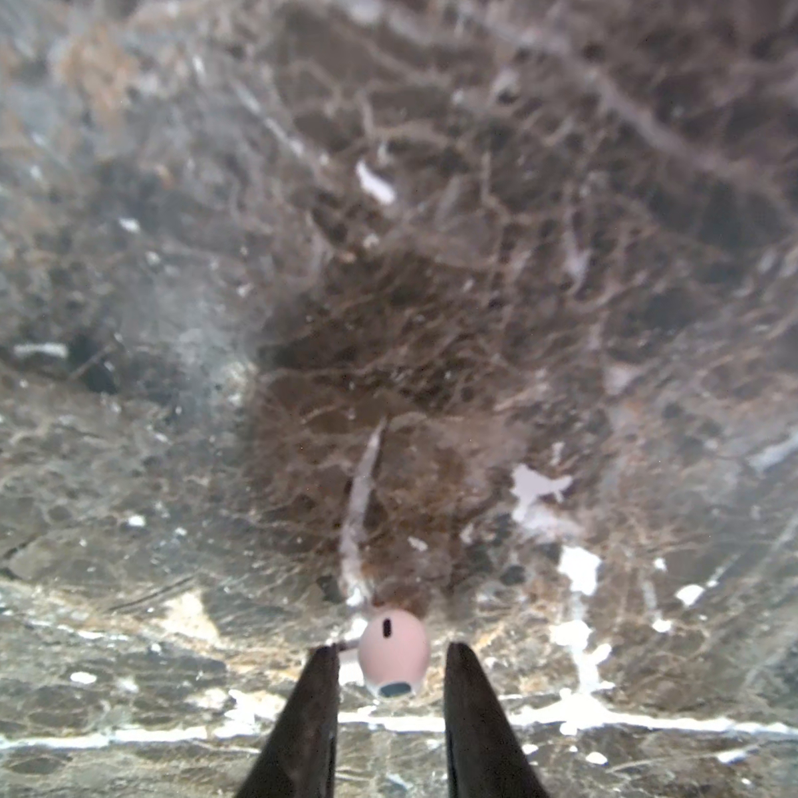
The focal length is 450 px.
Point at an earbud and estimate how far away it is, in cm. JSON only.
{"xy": [396, 638], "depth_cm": 8.9}
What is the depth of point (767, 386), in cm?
7.8
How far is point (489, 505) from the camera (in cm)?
8.9
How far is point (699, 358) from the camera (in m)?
0.076
